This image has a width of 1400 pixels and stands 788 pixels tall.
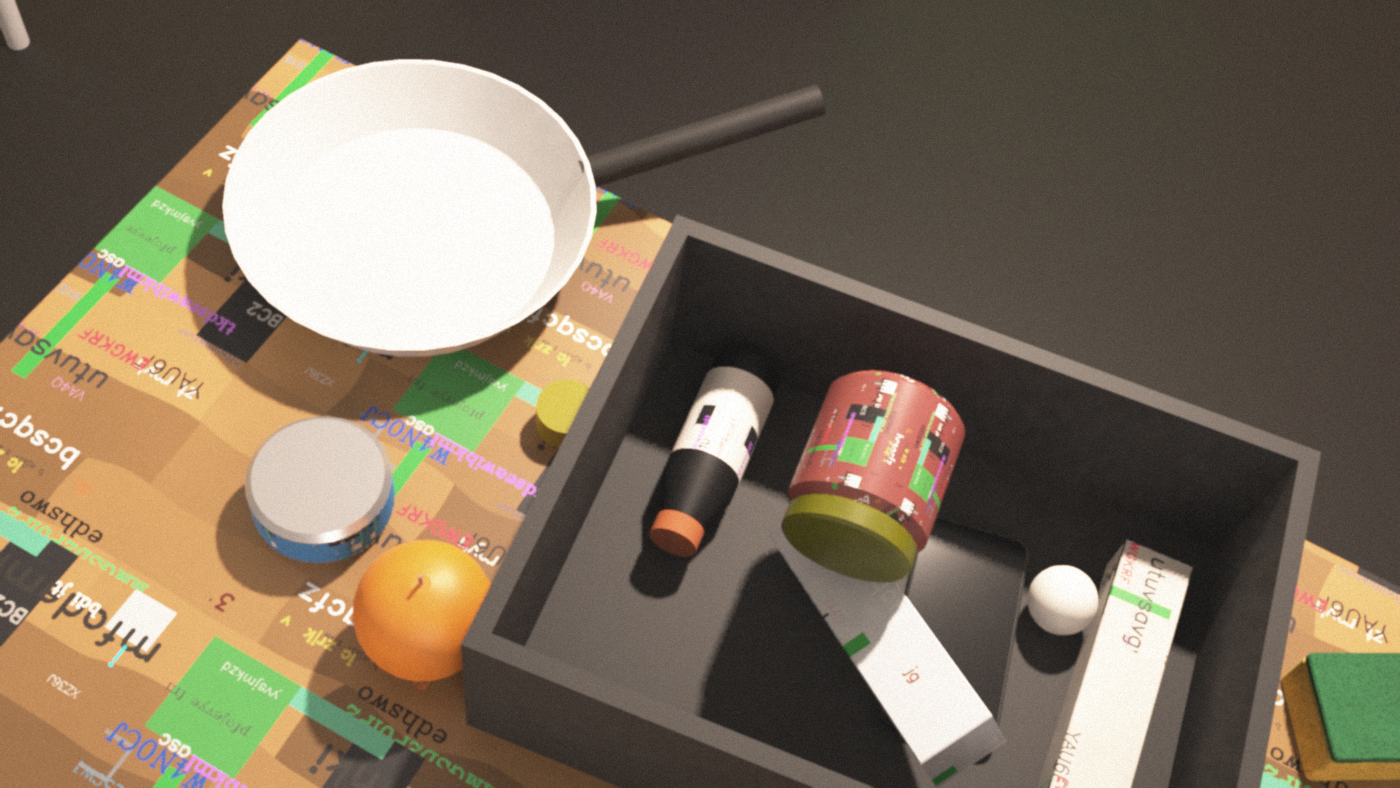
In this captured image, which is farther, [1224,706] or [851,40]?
[851,40]

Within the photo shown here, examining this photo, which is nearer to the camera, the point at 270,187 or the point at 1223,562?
the point at 1223,562

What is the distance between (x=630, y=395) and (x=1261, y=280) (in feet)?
4.591

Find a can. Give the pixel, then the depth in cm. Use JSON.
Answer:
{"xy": [320, 489], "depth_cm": 90.2}

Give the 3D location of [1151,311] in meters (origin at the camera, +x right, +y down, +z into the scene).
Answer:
(0.595, -0.109, 2.028)

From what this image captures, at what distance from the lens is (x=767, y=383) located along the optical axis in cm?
96.5

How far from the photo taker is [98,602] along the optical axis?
0.889 metres

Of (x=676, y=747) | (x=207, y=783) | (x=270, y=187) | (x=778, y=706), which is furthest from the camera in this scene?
(x=270, y=187)

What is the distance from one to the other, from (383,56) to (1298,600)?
152.6 cm

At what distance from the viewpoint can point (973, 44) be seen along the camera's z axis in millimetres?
2249

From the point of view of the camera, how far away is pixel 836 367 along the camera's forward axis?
3.198ft

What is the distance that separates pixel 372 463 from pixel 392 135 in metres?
0.281

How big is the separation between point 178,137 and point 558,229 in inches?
45.08

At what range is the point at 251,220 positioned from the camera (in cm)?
100.8

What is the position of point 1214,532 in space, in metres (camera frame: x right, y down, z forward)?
(0.324, 0.087, 0.969)

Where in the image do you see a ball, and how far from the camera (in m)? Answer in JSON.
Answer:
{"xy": [1062, 600], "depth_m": 0.908}

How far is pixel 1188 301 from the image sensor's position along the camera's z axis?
2.043m

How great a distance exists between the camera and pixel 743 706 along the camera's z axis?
89.4cm

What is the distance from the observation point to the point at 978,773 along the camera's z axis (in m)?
0.888
